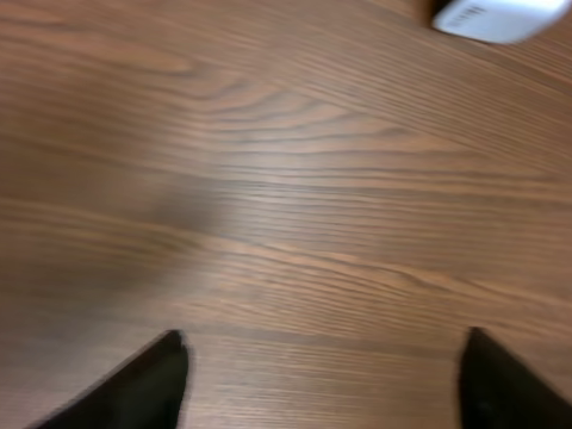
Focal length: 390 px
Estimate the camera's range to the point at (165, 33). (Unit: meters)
0.278 m

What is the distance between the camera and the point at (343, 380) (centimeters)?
34.6 cm

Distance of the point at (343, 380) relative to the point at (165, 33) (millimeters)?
318 mm

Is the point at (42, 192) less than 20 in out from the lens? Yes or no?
yes

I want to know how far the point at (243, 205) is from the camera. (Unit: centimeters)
30.6 cm

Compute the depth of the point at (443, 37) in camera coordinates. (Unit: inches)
13.3 in

